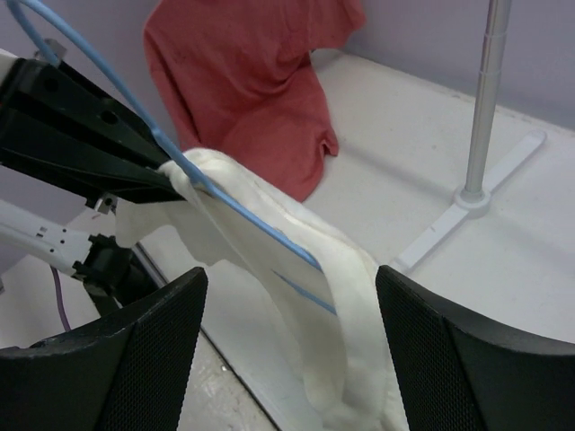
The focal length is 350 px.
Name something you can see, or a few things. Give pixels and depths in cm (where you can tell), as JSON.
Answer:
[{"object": "t-shirt", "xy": [350, 296], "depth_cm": 17.5}, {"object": "hanger", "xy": [261, 225]}]

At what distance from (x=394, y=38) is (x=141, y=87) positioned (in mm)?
586

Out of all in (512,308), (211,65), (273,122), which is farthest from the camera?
(273,122)

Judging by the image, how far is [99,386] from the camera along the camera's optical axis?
6.7 centimetres

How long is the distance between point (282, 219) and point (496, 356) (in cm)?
14.0

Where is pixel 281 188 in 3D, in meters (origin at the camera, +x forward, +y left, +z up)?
(0.699, 0.026, 0.065)

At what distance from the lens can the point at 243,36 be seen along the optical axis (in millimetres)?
692

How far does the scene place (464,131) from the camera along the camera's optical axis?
2.259ft

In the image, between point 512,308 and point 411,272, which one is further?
point 411,272

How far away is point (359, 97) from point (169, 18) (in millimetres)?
436

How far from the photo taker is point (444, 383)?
8.3 centimetres

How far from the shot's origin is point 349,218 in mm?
643

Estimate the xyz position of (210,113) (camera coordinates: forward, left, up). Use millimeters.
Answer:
(751, 179, 229)

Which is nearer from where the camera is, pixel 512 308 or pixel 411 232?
pixel 512 308

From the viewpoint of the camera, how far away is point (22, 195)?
720 millimetres

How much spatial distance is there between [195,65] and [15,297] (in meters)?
0.610

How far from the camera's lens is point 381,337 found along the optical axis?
0.173 metres

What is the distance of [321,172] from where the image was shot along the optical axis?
27.76 inches
